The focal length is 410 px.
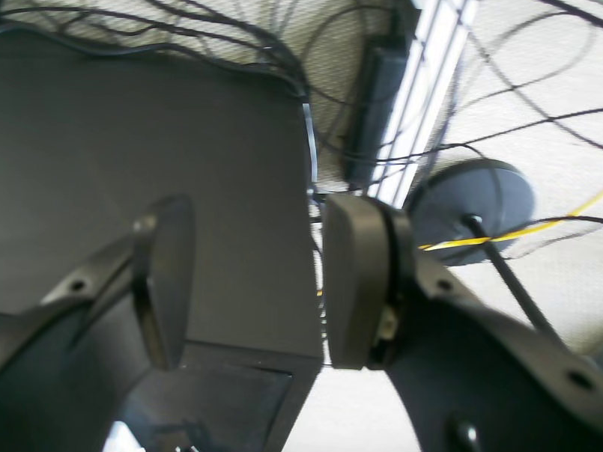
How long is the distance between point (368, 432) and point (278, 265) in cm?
118.1

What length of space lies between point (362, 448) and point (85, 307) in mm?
1460

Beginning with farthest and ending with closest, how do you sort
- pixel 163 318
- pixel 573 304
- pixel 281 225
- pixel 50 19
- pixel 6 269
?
pixel 573 304, pixel 50 19, pixel 281 225, pixel 6 269, pixel 163 318

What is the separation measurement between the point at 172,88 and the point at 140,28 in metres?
0.152

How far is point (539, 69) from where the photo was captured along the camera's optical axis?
0.620 meters

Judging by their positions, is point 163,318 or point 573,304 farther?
point 573,304

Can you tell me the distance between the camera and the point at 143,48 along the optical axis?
1.763 feet

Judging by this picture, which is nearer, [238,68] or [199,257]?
[199,257]

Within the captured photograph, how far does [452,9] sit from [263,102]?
0.846 feet

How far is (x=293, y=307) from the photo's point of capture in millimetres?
249

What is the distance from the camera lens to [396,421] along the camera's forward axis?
3.957 feet

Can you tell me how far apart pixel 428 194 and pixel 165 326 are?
25.71 inches

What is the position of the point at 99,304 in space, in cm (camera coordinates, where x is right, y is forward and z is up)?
(-4.1, 7.8, -1.6)

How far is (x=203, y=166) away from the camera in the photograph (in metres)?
0.353

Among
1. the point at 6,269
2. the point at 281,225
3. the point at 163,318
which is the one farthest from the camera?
the point at 281,225

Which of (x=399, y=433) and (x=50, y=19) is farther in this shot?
(x=399, y=433)

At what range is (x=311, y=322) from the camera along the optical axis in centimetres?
24.3

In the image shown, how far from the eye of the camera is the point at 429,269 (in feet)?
0.298

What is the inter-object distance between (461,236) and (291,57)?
0.423m

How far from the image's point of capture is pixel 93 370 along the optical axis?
0.076 metres

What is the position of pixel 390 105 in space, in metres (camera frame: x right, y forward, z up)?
(0.119, 0.572, 0.162)

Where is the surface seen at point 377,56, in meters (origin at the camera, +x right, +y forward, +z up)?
(0.094, 0.538, 0.215)

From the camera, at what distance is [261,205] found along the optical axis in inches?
12.86
